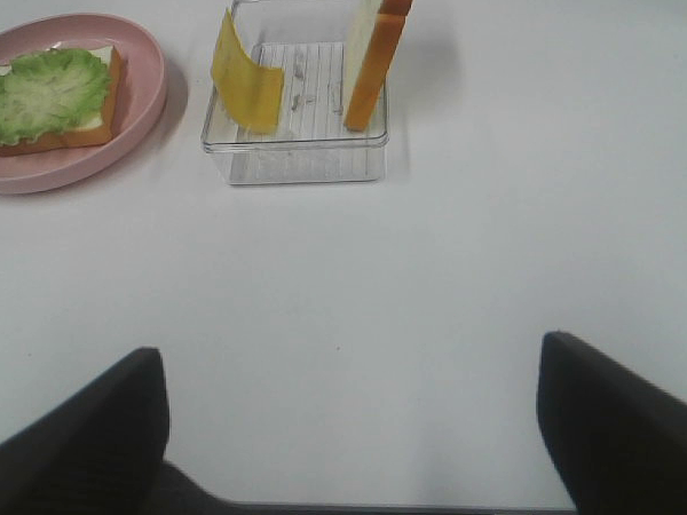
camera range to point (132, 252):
16.5 inches
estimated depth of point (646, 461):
3.3 inches
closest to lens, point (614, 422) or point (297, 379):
point (614, 422)
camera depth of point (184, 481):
13.0 inches
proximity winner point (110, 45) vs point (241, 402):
point (241, 402)
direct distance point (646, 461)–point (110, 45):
22.5 inches
